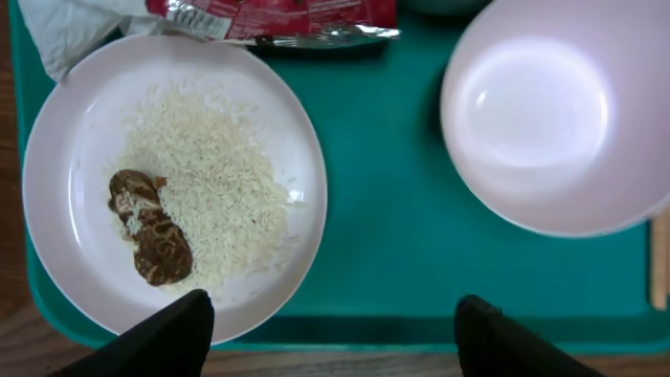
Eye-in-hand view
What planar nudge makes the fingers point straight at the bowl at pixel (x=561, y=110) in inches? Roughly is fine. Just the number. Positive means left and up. (-5, 1)
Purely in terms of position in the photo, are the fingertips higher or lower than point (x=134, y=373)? higher
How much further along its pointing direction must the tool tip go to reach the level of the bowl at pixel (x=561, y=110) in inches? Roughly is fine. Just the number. 5
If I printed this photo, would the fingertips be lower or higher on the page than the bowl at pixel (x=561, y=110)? lower
